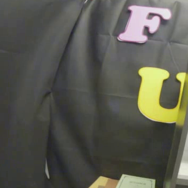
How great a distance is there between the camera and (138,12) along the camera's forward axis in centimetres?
97.7

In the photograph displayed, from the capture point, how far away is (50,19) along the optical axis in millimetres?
934

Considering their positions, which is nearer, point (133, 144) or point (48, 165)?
point (133, 144)

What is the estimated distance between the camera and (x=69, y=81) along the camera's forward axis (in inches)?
40.05

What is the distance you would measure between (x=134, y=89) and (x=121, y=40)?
35.5cm

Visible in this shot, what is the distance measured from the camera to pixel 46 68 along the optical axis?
98.4cm

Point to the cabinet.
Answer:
(187, 138)

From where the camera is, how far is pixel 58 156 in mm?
1001

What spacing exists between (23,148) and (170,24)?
114.8 centimetres

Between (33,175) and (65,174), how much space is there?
0.22 m

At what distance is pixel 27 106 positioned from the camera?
2.929ft

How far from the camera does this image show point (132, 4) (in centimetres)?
100.9

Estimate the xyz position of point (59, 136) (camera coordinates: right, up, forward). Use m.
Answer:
(-0.222, -0.274, 1.000)

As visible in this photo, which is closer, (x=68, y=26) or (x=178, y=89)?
(x=178, y=89)

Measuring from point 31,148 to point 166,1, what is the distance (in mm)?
1290

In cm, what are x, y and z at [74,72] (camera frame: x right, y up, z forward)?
(-12.5, 14.0, 101.1)

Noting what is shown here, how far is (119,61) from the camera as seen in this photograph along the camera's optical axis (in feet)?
3.15

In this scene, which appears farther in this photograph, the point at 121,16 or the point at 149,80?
the point at 121,16
